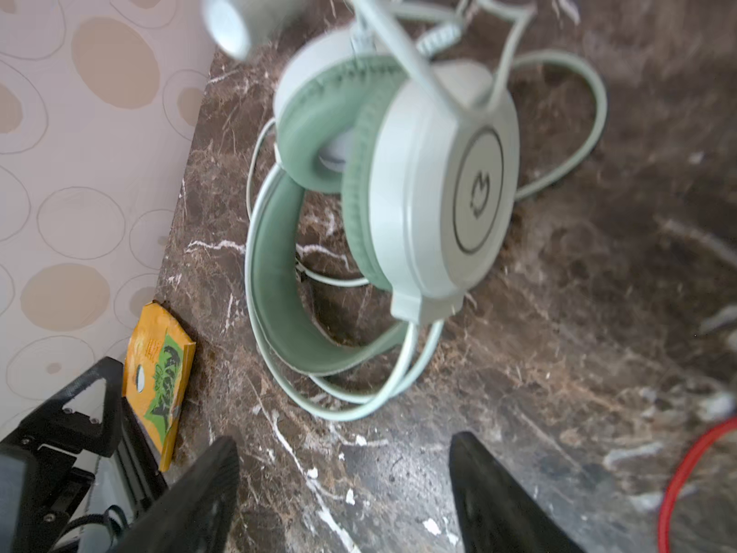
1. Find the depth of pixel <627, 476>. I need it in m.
About 0.149 m
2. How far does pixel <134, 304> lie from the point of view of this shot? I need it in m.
About 0.523 m
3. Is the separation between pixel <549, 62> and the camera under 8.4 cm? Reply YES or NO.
NO
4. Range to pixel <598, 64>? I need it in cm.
About 17.2 cm
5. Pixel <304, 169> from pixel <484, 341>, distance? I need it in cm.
About 14.4 cm
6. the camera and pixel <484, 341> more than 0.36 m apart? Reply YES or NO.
NO
